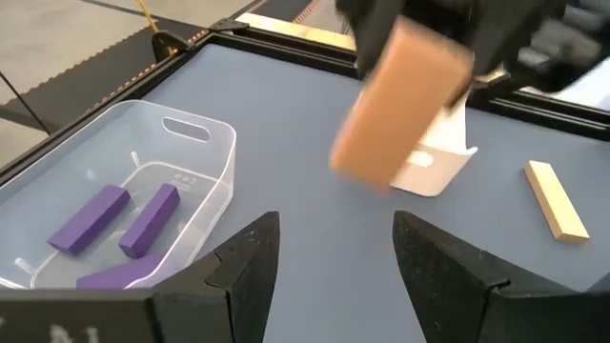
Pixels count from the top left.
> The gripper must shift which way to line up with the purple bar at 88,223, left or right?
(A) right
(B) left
(B)
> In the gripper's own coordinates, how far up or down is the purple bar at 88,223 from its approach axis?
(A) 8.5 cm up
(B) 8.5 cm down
(B)
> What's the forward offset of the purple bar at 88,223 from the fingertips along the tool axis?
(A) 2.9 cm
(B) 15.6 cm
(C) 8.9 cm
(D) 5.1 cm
(B)
